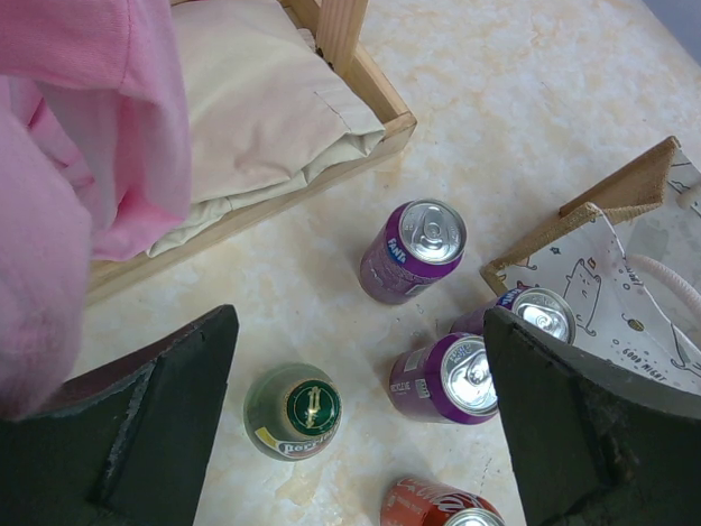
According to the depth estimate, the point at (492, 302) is 35 centimetres from the camera.
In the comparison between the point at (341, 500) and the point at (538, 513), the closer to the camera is the point at (538, 513).
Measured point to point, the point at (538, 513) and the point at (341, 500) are 30 centimetres apart.
